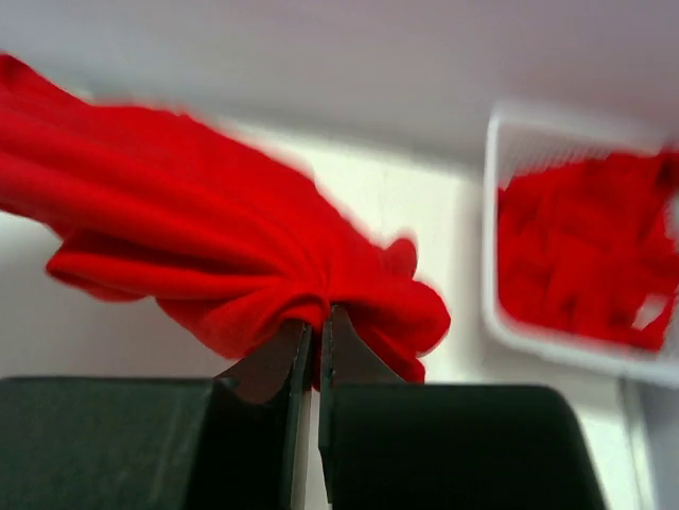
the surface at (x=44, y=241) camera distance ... 53.5 centimetres.
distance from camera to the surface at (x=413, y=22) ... 50.3 centimetres.
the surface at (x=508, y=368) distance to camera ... 50.4 centimetres.
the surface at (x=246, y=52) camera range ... 57.6 centimetres.
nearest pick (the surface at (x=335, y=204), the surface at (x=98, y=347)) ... The surface at (x=98, y=347).
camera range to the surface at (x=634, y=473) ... 46.0 centimetres.
